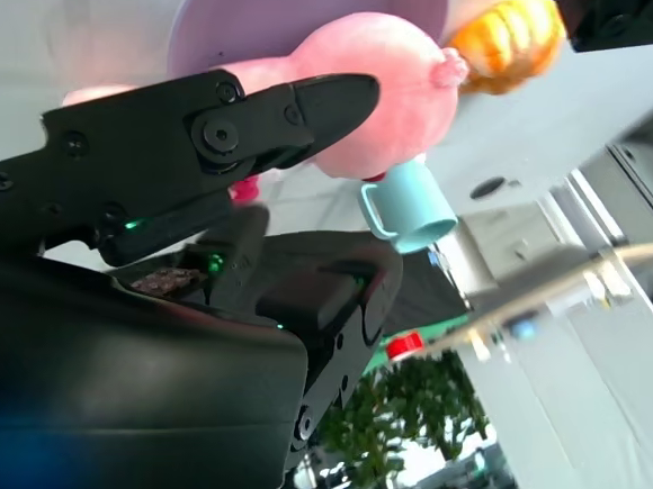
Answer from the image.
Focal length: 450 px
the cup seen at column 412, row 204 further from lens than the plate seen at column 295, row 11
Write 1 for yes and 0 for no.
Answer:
1
